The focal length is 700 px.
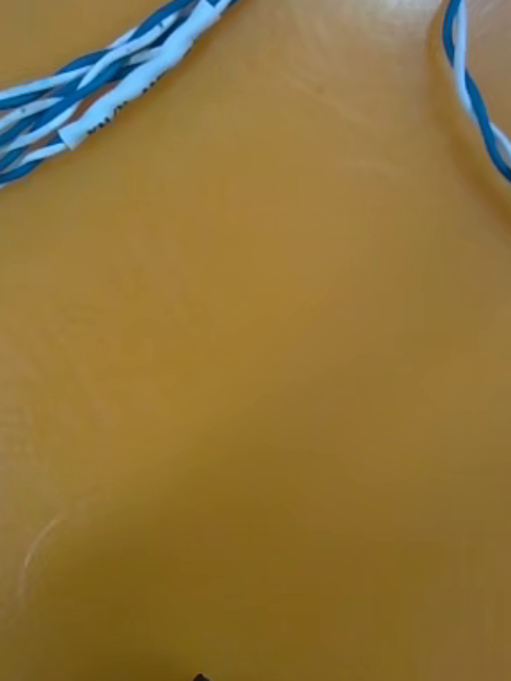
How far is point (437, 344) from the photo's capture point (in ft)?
0.308

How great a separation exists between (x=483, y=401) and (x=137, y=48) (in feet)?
0.203

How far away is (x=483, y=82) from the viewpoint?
91 mm

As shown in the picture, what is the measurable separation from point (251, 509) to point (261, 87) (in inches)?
2.12

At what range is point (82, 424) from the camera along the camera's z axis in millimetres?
91

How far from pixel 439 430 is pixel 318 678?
3.9 cm

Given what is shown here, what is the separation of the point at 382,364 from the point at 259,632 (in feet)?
0.134

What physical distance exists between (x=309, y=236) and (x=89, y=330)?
30 mm

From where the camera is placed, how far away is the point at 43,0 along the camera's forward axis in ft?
0.280

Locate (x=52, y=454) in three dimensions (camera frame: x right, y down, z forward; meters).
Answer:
(-0.027, 0.015, 0.090)

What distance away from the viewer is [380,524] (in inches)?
3.76

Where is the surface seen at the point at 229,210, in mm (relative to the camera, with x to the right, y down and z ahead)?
(-3, -16, 90)

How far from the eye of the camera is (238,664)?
9.6cm

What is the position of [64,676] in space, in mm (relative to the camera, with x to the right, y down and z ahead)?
(-27, 48, 94)

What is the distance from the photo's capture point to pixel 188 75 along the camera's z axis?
8.8cm

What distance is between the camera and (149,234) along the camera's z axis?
0.292 ft

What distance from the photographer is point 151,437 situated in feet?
0.300

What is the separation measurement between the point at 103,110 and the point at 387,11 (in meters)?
0.036
